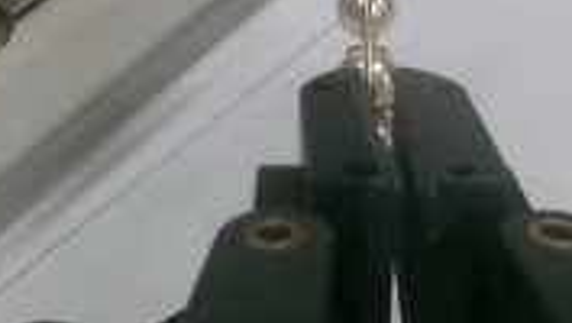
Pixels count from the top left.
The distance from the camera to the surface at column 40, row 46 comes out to 178 mm.
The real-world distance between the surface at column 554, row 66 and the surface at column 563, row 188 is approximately 35 mm.
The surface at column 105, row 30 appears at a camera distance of 181 mm.
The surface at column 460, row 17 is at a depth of 188 mm.
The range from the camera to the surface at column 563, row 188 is 168 mm.
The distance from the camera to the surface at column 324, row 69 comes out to 179 mm.
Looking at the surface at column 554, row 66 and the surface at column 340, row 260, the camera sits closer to the surface at column 340, row 260.
